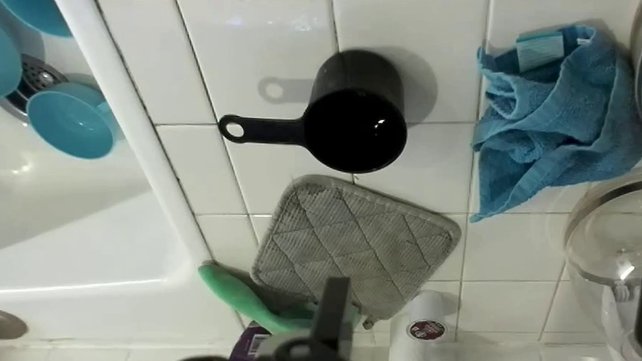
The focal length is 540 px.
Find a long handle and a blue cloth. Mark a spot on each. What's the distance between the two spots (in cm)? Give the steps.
Long handle: pixel (243, 129), depth ≈ 39.3 cm
Blue cloth: pixel (561, 131), depth ≈ 38.5 cm
Gap in the image plane ≈ 23.0 cm
Depth gap = 39.3 - 38.5 = 0.8 cm
Straight-line distance = sqrt(gap in the image plane^2 + depth gap^2) = sqrt(23.0^2 + 0.8^2) = 23.0 cm
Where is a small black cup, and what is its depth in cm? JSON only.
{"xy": [350, 128], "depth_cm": 40.6}
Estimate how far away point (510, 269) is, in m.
0.598
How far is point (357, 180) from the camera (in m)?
0.502
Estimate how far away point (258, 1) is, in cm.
37.9
